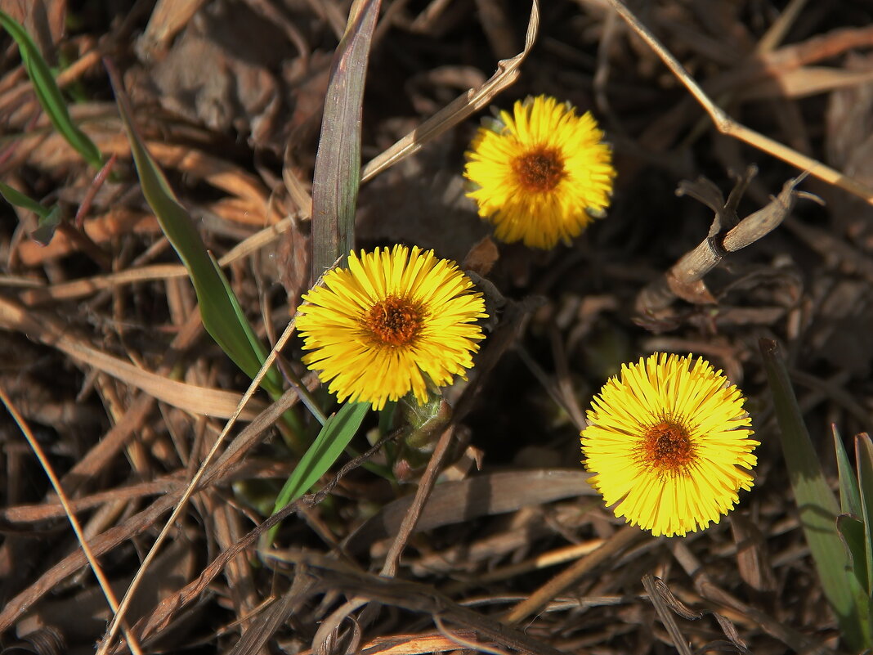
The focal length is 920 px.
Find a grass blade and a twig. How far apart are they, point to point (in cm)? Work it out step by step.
Grass blade: at (195, 257), depth: about 14.3 cm
Twig: at (715, 241), depth: about 14.0 cm
Gap across the image: about 8.0 cm
Depth gap = 14.3 - 14.0 = 0.3 cm
Total distance = sqrt(gap across the image^2 + depth gap^2) = sqrt(8.0^2 + 0.3^2) = 8.0 cm
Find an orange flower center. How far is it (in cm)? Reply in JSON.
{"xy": [394, 321], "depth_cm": 13.9}
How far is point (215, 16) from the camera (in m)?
0.175
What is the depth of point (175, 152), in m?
0.173
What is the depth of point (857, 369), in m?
0.185
